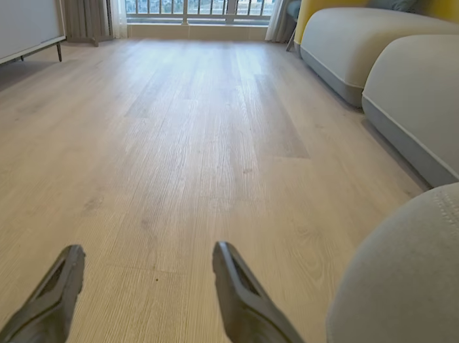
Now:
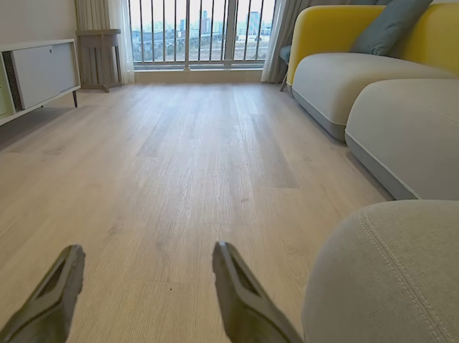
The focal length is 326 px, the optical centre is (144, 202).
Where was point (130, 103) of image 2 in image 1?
[121, 58]
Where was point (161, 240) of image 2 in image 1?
[148, 217]
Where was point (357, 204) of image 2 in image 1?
[377, 179]
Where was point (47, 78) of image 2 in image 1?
[25, 25]
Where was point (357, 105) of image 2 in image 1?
[379, 64]
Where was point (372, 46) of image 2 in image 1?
[393, 1]
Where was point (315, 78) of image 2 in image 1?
[330, 33]
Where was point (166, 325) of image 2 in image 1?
[149, 328]
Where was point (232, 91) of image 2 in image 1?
[234, 49]
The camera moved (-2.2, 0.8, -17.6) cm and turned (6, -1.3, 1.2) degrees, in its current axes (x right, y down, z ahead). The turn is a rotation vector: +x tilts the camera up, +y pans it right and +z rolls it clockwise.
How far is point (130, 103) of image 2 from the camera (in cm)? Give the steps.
Match in image 1: (121, 58)
Lens distortion: small
With the camera's turn undone = (121, 58) rotated by (-6, 1.3, -1.2) degrees = (127, 98)
Disparity in y = 98 - 103 = -5 px, too small to triangulate
Depth ≈ 291.6 cm
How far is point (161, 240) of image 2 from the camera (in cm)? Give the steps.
Match in image 1: (148, 217)
Lens distortion: small
With the camera's turn undone = (148, 217) rotated by (-6, 1.3, -1.2) degrees = (156, 251)
Disparity in y = 251 - 240 = 11 px
Pixels from centre = 251 - 202 = 49 px
Depth = (focal length × move down - pixels from centre × move ahead) / disparity = (326 × 0.8 - 49 × (-17.6)) / 11 = (260.8 - (-862.4)) / 11 = 1123.2 / 11 = 102.1 cm
